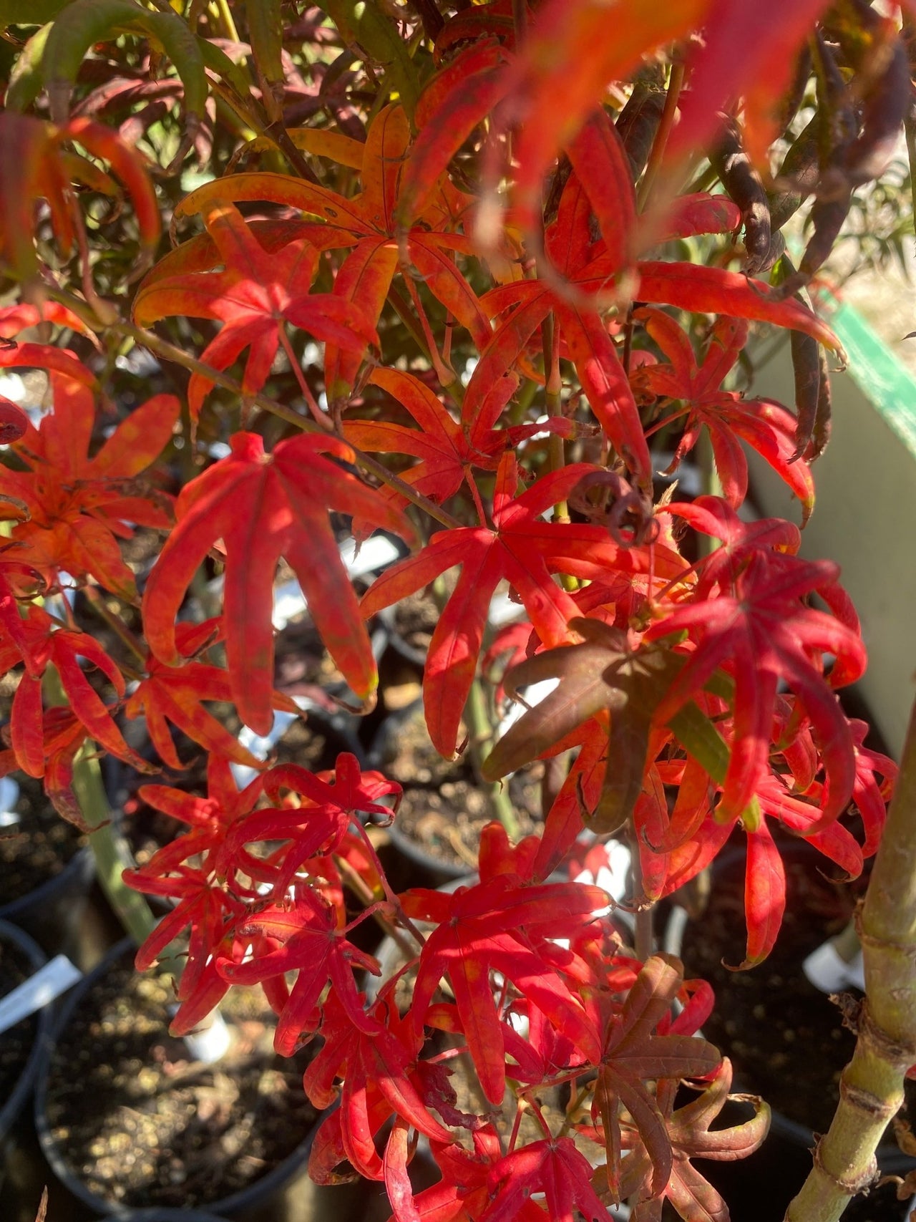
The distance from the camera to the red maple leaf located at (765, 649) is thirty-one centimetres.
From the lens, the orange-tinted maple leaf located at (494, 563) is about thirty-six centimetres away.
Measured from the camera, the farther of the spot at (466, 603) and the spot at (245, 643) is the spot at (466, 603).
